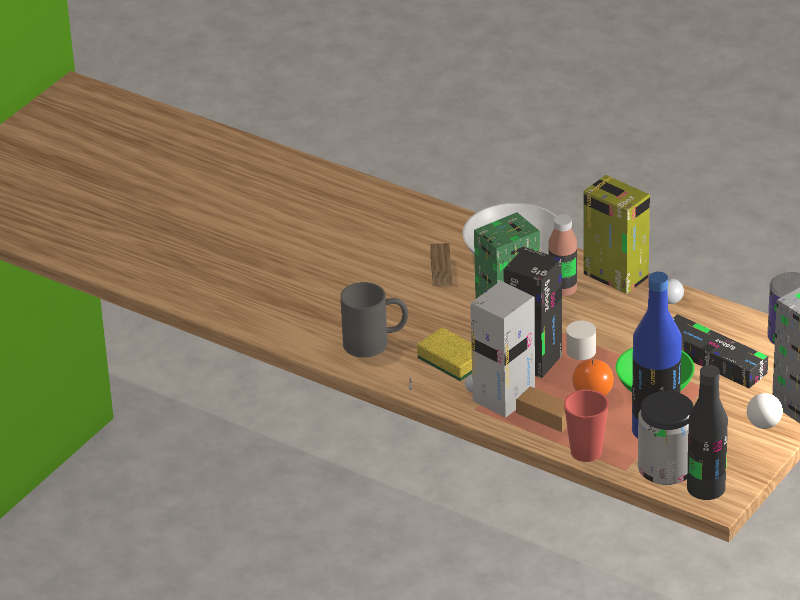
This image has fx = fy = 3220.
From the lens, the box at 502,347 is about 5.08 metres away.
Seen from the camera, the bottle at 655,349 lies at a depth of 4.99 metres.
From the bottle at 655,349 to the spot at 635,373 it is 0.07 metres.
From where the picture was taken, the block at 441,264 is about 5.45 metres away.
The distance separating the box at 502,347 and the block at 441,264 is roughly 0.40 metres.
